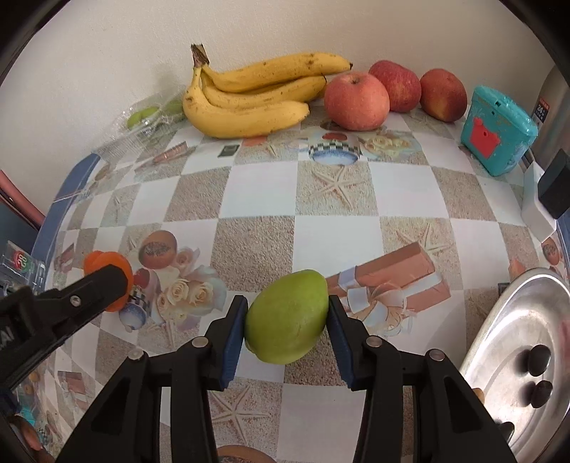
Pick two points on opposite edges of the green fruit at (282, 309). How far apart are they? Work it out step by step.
Actual span ≈ 3.6 cm
Edges: (262, 290), (316, 342)
Span in the image = √((316 − 262)² + (342 − 290)²) = 75 px
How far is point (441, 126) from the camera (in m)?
0.198
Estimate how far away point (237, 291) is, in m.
0.151
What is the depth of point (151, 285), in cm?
16.5
